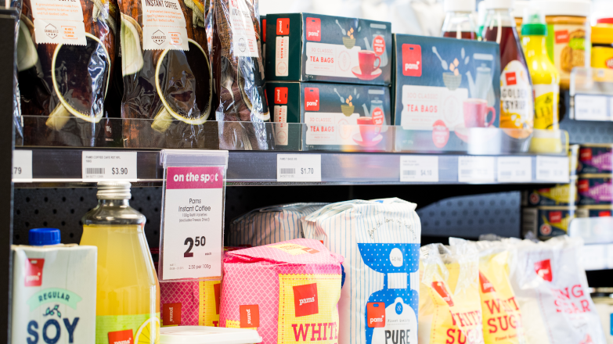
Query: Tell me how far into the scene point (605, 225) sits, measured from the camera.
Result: 135.1 cm
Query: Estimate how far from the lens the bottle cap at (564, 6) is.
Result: 135.3 cm
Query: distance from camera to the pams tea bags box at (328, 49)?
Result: 111.0 cm
